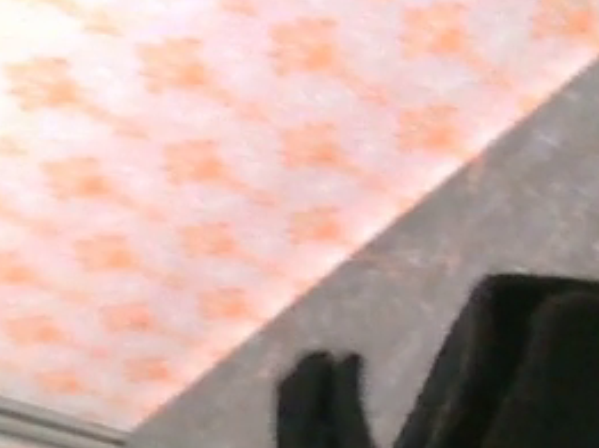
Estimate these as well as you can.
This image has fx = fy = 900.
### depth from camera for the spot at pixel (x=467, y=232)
about 68.0 centimeters

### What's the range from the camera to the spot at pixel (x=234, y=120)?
about 70.6 centimeters

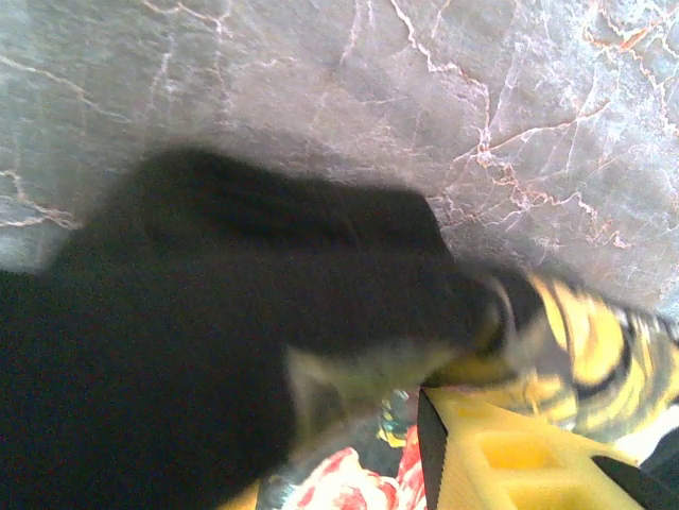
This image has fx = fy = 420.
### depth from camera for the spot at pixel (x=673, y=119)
about 13.8 centimeters

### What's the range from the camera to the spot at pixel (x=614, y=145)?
about 13.2 centimeters

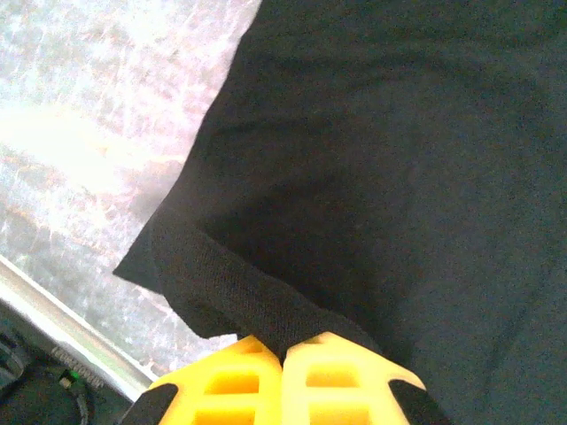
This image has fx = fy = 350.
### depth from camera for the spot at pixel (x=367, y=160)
about 22.1 centimeters

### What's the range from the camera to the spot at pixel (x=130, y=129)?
about 23.6 centimeters

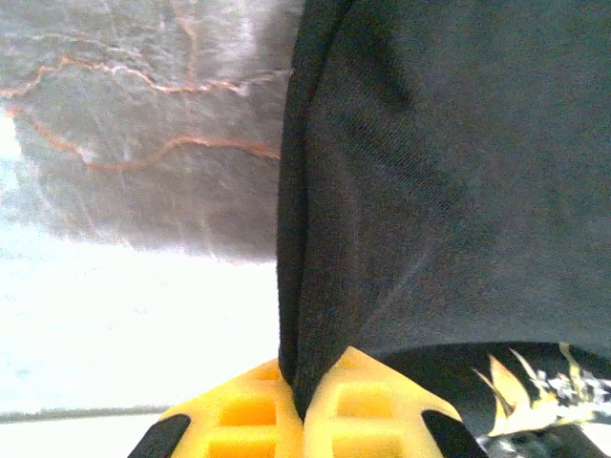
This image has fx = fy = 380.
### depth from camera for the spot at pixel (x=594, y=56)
about 11.8 centimeters

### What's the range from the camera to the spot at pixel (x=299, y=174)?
about 9.6 centimeters

